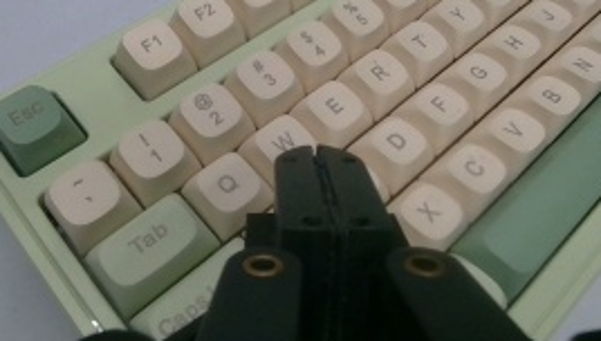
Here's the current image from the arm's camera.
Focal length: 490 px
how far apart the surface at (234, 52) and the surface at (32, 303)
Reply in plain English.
About 93 mm.

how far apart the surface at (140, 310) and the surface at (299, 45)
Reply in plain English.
About 84 mm.

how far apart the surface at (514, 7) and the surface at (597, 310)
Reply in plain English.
About 99 mm.

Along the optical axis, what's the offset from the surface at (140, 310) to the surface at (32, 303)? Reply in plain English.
Around 22 mm deeper.

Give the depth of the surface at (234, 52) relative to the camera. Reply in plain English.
The camera is 146 mm from the surface at (234, 52).

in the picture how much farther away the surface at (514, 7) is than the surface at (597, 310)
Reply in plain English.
The gap is 24 mm.

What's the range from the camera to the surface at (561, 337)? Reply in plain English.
Its depth is about 139 mm.

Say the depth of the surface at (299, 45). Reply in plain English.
Somewhere near 141 mm.

